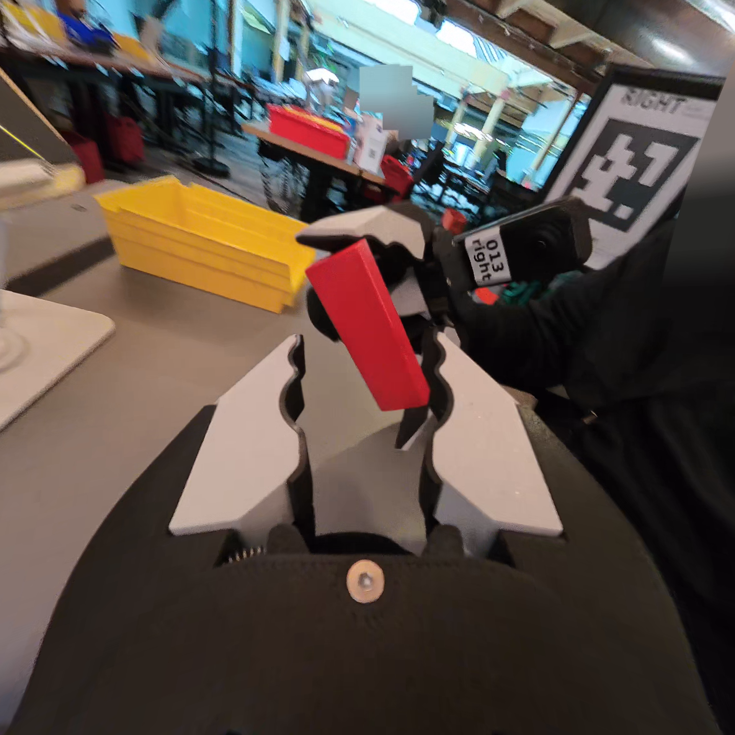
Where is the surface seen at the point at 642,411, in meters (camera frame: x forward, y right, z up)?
(0.322, 0.288, -0.046)

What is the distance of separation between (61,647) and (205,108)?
544.1 centimetres

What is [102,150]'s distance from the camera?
2.631 meters

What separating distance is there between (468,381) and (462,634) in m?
0.069

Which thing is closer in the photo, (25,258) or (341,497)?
(341,497)

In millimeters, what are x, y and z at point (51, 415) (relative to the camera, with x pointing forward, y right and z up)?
(301, -309, -47)

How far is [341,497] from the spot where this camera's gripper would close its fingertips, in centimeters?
24.3

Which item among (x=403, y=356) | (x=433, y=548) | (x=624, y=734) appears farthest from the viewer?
(x=403, y=356)

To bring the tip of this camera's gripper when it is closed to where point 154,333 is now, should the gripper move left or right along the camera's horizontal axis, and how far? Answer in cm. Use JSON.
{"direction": "left", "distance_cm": 29.1}

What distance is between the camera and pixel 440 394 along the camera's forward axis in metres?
0.101

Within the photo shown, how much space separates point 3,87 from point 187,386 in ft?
1.092

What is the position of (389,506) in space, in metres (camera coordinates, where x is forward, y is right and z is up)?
(0.343, 0.025, -0.155)

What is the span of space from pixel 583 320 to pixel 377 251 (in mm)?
359

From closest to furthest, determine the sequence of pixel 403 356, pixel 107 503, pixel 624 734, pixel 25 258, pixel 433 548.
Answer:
1. pixel 624 734
2. pixel 433 548
3. pixel 403 356
4. pixel 107 503
5. pixel 25 258

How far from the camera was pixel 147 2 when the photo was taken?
474.2 cm

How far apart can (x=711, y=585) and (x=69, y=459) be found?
0.551 m

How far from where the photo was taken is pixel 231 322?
1.608 feet

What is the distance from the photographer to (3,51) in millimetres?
1483

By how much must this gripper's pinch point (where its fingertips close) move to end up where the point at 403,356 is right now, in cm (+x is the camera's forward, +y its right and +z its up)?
(0.5, 1.8, -1.0)

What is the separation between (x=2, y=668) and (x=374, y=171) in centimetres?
204.9

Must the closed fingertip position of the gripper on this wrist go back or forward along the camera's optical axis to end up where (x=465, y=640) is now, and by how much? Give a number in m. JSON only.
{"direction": "back", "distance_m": 0.109}

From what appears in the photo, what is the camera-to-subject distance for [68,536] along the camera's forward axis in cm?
24.0

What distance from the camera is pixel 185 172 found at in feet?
10.249

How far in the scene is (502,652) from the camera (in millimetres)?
42

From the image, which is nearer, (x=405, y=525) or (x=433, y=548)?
(x=433, y=548)

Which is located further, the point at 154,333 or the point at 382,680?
the point at 154,333

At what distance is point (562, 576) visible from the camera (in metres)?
0.053
